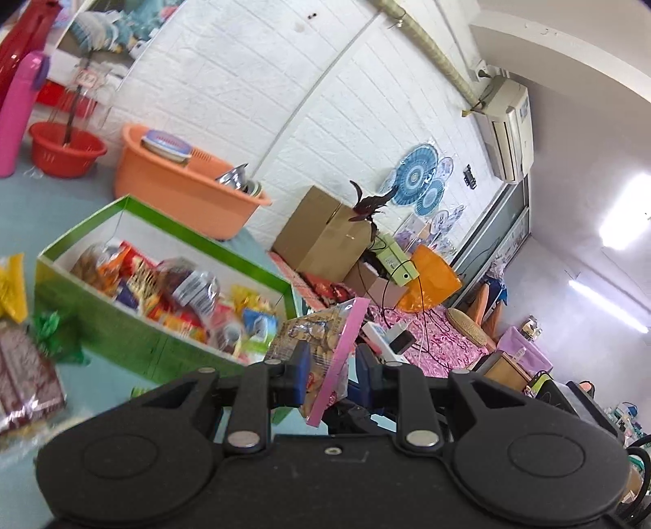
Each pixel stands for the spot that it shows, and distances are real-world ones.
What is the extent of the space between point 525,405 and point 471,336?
1.913 m

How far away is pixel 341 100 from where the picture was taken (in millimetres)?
774

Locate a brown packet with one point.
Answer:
[25,379]

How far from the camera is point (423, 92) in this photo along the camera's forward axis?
0.928m

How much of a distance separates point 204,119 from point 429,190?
108.1 cm

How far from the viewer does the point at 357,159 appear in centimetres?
97.3

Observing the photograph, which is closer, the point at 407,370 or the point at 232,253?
the point at 407,370

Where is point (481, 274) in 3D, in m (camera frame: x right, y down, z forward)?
(1.467, -0.048, 2.790)

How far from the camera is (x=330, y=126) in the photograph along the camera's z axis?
820 millimetres

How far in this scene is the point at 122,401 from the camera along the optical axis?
0.188m

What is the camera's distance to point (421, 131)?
1.060m

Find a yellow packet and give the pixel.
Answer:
[12,285]

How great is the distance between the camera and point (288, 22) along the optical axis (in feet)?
1.722

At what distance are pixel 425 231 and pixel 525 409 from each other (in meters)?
1.624

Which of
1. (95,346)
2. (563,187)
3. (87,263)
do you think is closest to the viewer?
(95,346)

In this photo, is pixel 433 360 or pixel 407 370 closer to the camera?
pixel 407 370

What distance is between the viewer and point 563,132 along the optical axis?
1.139m

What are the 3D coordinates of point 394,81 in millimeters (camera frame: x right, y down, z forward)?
(196, -645, 825)

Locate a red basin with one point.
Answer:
(65, 151)

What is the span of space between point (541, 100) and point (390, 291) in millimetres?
1254
